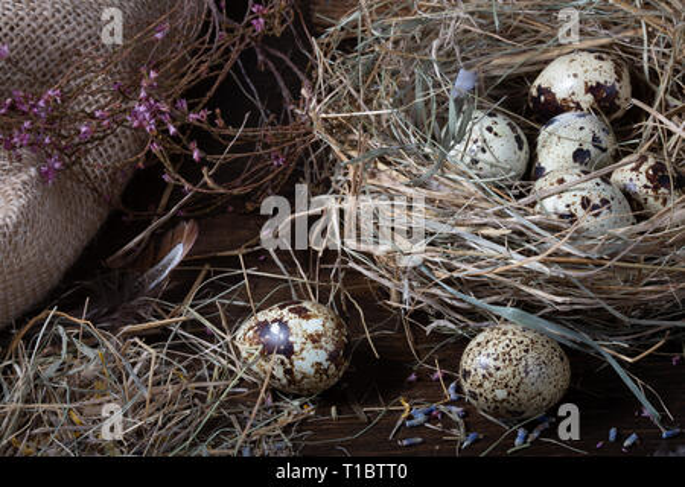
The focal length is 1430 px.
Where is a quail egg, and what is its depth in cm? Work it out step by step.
Pixel: (296, 346)
Opposite edges: (235, 335), (347, 358)
Apparent size = √((347 - 235)² + (358 - 335)²) = 114 px
Real size ≈ 3.2 cm
Depth = focal length × real size / apparent size = 1430 × 3.2 / 114 = 40.1 cm
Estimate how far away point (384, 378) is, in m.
0.41
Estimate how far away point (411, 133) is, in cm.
44.1
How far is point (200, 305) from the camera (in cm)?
44.0
